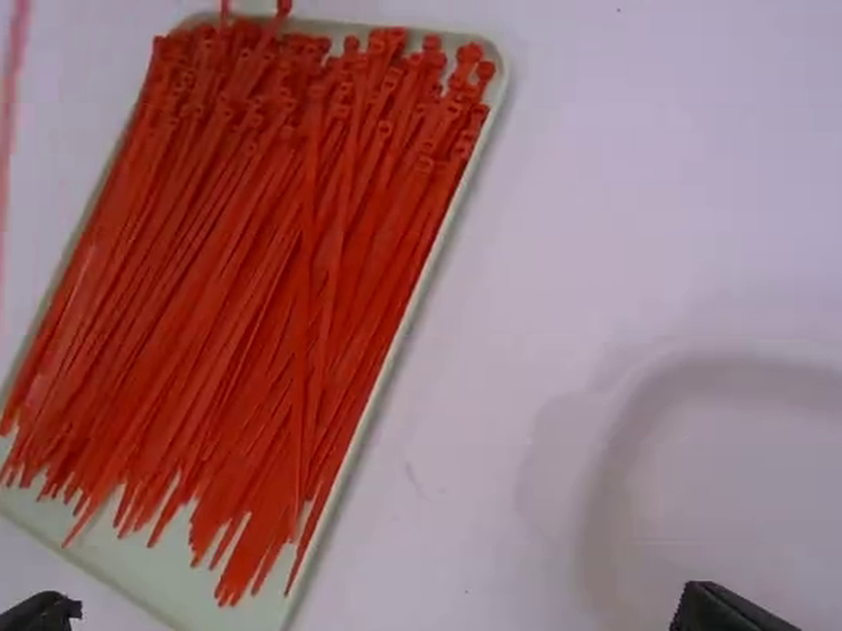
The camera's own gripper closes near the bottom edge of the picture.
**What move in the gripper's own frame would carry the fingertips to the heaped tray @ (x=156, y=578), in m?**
Left: 0.13 m / down: 0.18 m / forward: 0.21 m

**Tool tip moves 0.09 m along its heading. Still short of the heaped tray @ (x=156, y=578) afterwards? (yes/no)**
Yes

